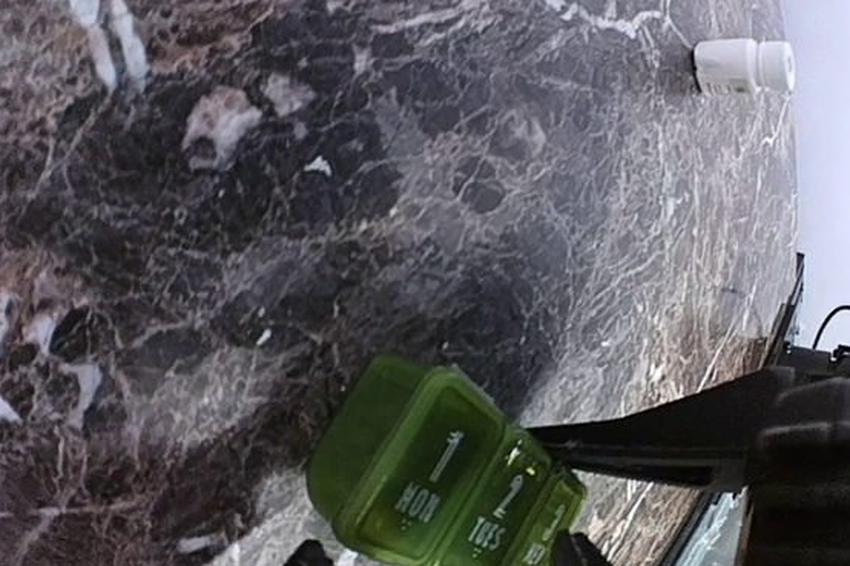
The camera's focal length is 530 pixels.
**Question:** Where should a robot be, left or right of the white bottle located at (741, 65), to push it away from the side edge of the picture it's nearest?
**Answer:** right

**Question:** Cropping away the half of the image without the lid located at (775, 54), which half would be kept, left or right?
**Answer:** right

